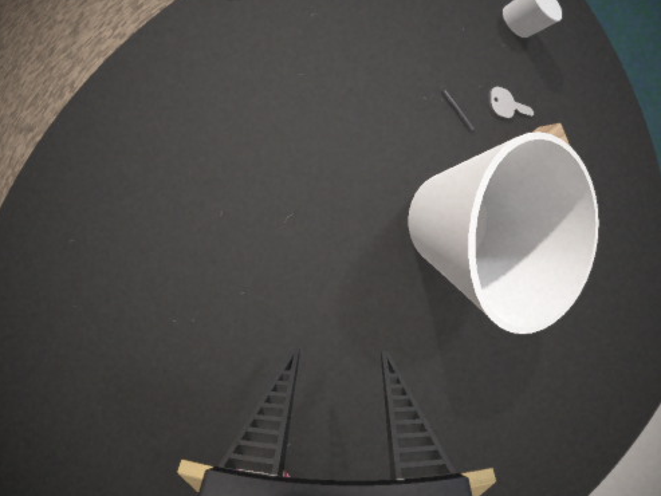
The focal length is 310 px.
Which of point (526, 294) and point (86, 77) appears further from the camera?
point (86, 77)

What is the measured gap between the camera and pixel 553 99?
0.641ft

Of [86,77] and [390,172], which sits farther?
[86,77]

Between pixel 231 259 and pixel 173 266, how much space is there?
0.037 meters

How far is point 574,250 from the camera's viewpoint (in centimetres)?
12.9

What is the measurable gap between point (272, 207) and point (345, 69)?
96 mm

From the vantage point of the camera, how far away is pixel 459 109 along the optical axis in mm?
181

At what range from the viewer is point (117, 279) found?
0.541 ft

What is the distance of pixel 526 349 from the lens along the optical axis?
0.748ft

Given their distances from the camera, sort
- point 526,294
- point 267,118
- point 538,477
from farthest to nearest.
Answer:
point 538,477 > point 267,118 > point 526,294

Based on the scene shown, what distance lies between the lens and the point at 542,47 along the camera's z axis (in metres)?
0.187

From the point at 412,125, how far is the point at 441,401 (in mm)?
211

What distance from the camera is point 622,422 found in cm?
33.1

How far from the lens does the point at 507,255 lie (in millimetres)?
172

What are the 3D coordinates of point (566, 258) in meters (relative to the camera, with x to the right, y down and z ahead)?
(0.128, 0.005, 0.133)

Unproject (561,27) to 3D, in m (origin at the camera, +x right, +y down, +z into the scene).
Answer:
(0.224, -0.219, 0.187)

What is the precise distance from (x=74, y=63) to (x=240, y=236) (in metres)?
1.471

